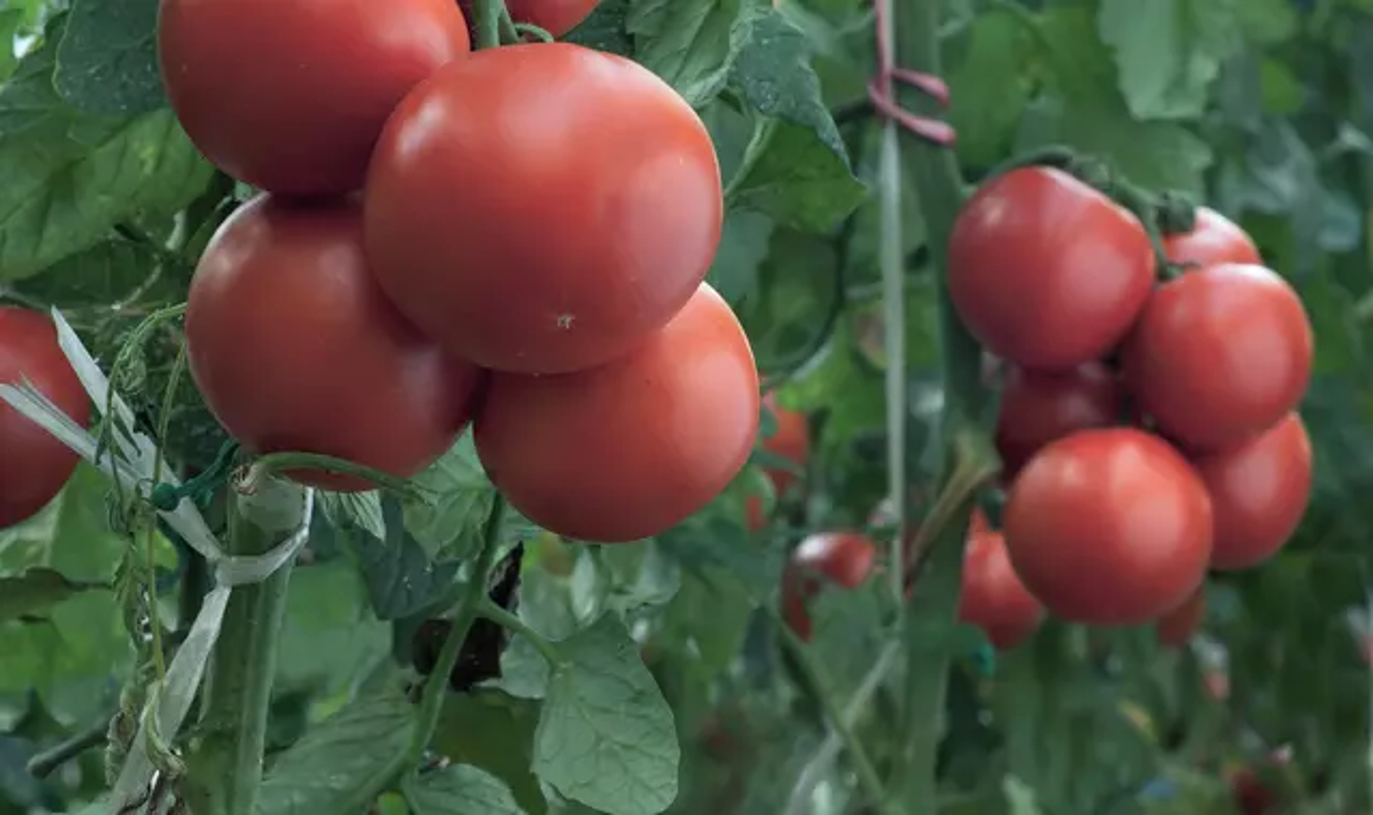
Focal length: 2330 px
Q1. Determine whether the ripe tomato at (541,206) is positioned at a distance of less than 90cm from the camera.
A1. Yes.

Q2. Determine whether the green leaf at (790,134) is positioned at a distance of less than 30cm from the camera.
A2. No.

Q3. Determine whether the tomato cluster at (1133,395) is positioned at a distance of less than 70cm from the camera.
A3. No.

